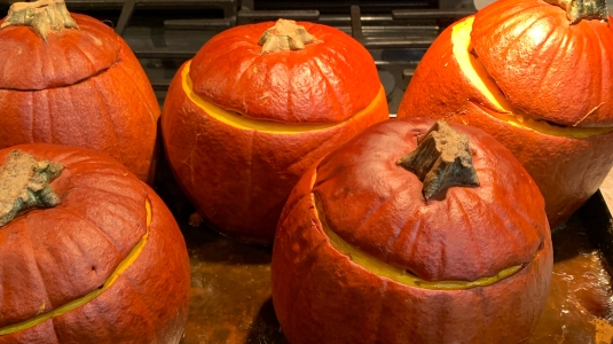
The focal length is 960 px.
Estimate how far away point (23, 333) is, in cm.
54.0
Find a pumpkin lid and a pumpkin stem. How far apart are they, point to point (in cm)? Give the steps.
Pumpkin lid: at (432, 202), depth ~ 52.5 cm
Pumpkin stem: at (441, 161), depth ~ 51.2 cm
Offset in the image plane ~ 2.1 cm
Depth offset = 52.5 - 51.2 = 1.3 cm
Straight-line distance = sqrt(offset in the image plane**2 + depth offset**2) = sqrt(2.1**2 + 1.3**2) = 2.5 cm
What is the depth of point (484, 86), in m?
0.634
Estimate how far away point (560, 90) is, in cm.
61.0
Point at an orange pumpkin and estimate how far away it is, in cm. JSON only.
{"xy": [411, 266], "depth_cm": 52.5}
